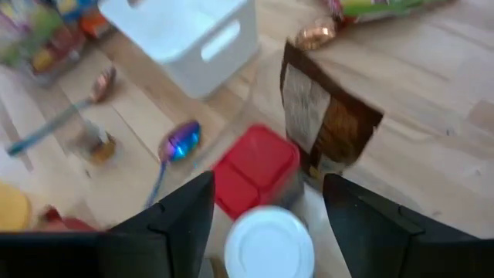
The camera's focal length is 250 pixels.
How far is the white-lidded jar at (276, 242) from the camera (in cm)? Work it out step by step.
Actual size ≈ 4.4 cm
Edges: (225, 242), (312, 242)
Apparent size = 312 - 225 = 87 px
Distance from the camera = focal length * actual size / apparent size = 250 * 4.4 / 87 = 12.6 cm
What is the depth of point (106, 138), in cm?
30.0
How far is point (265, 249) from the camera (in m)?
0.125
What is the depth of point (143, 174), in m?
0.296
